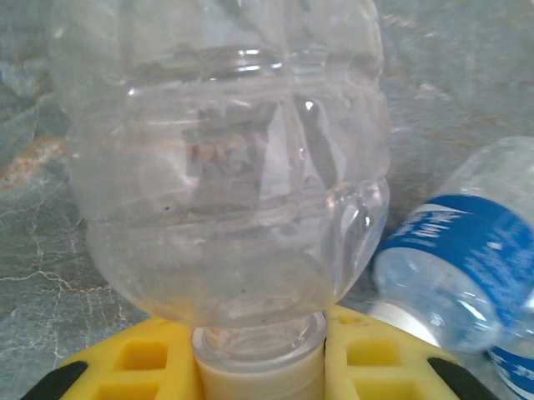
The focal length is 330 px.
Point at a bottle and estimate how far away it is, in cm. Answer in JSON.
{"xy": [453, 272], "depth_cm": 13.2}
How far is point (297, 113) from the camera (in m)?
0.162
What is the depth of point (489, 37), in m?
0.256
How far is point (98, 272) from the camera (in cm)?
11.6
